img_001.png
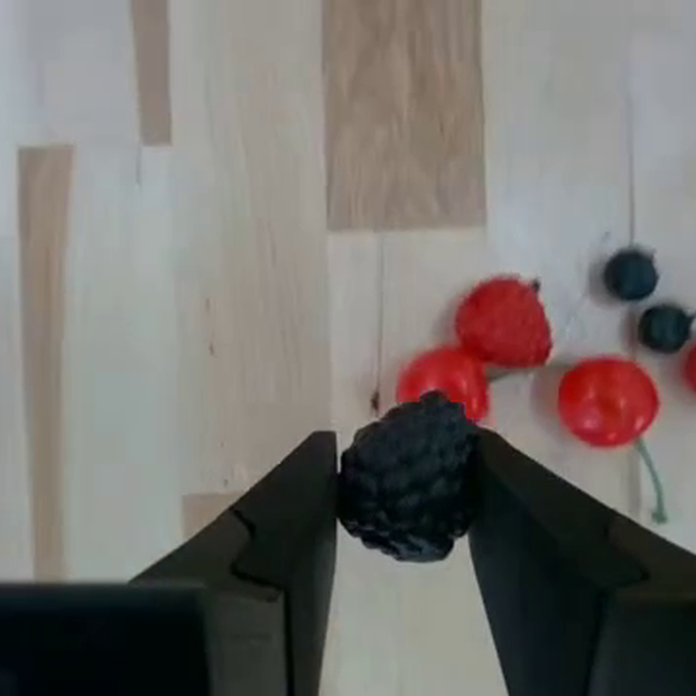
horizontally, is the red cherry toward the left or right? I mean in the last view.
Right.
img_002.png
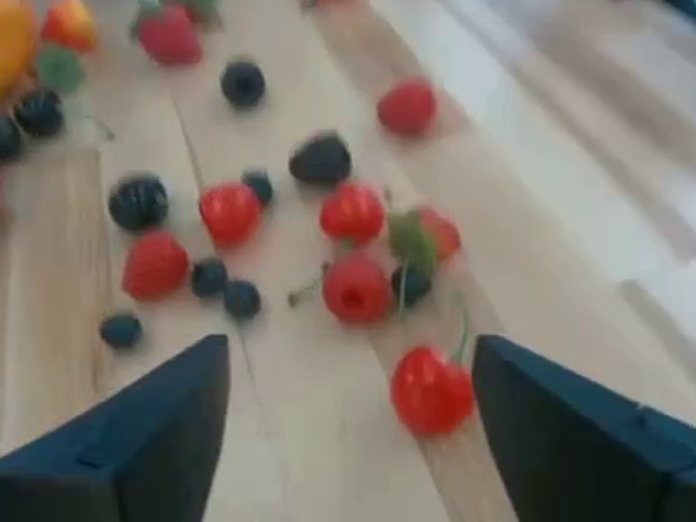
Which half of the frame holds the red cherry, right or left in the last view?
Left.
